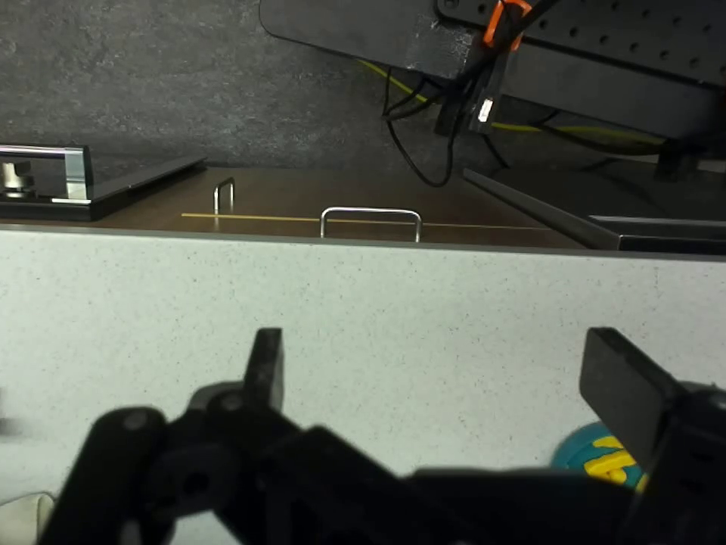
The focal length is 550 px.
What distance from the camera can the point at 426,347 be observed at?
0.517m

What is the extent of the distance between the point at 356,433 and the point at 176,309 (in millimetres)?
210

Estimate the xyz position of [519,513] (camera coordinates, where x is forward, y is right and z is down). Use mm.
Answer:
(88, 24, 38)

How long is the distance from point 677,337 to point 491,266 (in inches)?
7.08

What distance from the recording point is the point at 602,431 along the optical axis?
536mm

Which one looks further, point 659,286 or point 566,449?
point 566,449

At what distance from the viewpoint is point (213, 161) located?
1.356m

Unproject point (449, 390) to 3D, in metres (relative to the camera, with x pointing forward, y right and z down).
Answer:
(0.528, 0.081, 0.111)

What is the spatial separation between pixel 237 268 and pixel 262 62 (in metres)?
0.948

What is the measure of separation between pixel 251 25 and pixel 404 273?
3.300 ft

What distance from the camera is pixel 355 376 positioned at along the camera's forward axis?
20.66 inches

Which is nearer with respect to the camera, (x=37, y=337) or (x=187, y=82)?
(x=37, y=337)

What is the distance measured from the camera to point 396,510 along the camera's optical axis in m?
0.078

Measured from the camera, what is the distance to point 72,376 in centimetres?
51.8

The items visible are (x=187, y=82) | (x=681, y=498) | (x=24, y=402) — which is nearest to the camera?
(x=681, y=498)

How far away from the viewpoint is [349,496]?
82 millimetres

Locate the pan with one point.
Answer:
[571, 453]

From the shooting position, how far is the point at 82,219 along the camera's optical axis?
63.2 centimetres
